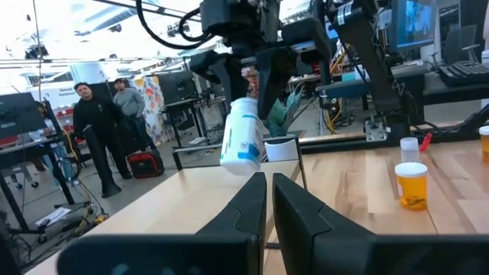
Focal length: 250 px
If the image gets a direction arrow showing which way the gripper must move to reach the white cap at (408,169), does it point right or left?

right

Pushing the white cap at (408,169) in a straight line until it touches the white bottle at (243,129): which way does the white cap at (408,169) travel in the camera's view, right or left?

left

